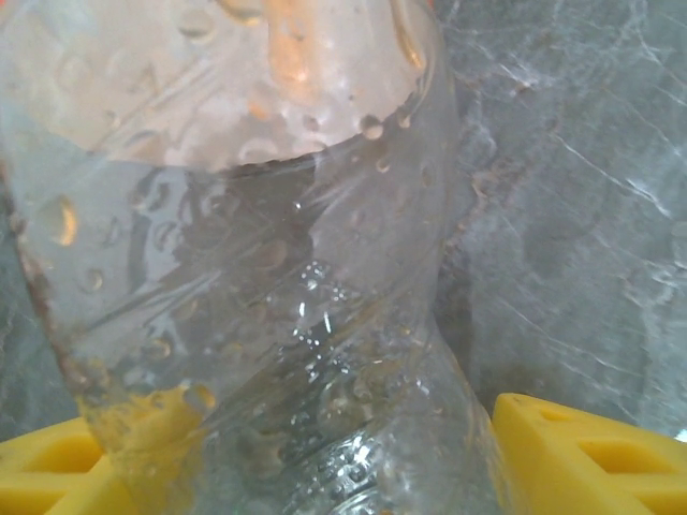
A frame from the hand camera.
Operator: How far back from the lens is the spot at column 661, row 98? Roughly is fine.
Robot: about 10 centimetres
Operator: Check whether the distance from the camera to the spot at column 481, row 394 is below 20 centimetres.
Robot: yes
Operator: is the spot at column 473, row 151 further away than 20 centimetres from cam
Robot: no
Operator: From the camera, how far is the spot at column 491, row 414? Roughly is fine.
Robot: about 10 centimetres
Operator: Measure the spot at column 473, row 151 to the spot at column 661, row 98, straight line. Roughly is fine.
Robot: about 5 centimetres
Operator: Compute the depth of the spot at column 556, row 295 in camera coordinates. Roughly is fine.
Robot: about 10 centimetres
